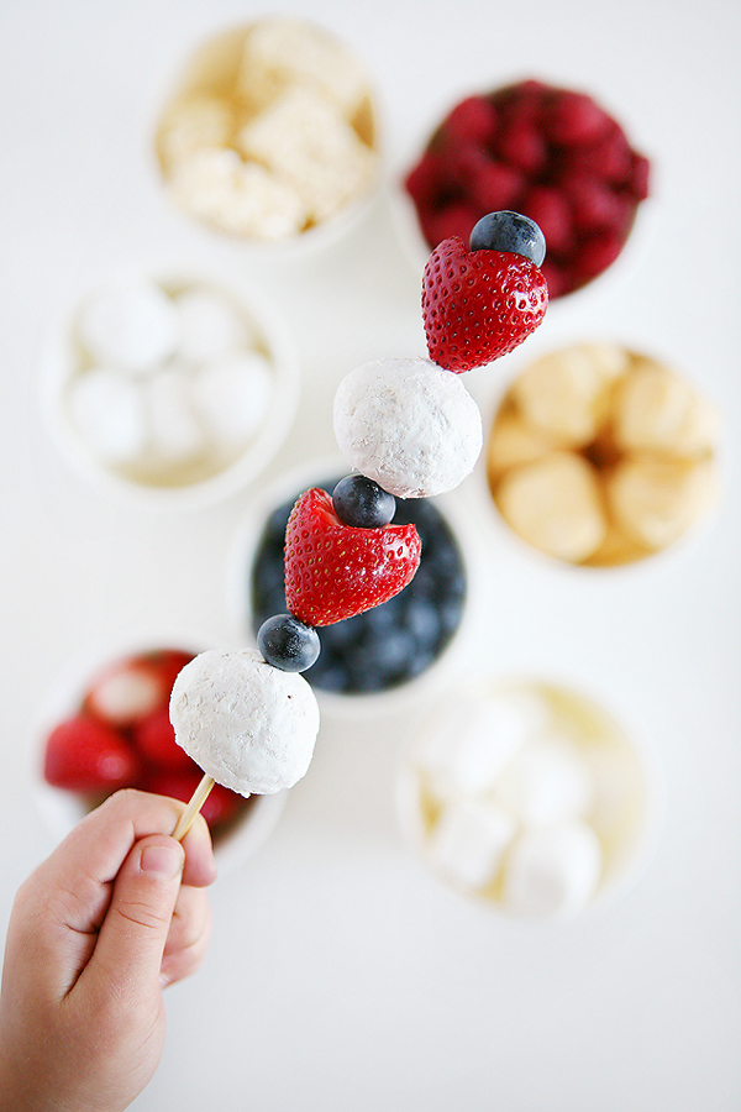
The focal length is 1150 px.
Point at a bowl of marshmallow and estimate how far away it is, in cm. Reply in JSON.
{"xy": [529, 798], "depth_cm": 44.9}
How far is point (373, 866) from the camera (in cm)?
47.2
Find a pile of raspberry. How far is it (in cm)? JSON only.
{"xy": [534, 177], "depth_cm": 44.1}
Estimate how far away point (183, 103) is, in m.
0.474
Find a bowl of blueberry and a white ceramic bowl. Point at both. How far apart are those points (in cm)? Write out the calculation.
Bowl of blueberry: pixel (374, 631), depth ≈ 42.1 cm
White ceramic bowl: pixel (246, 573), depth ≈ 43.5 cm
Offset in the image plane ≈ 5.3 cm
Depth offset = 43.5 - 42.1 = 1.4 cm
Distance = √(offset in the image plane² + depth offset²) = √(5.3² + 1.4²) = 5.5 cm
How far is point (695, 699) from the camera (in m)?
0.482
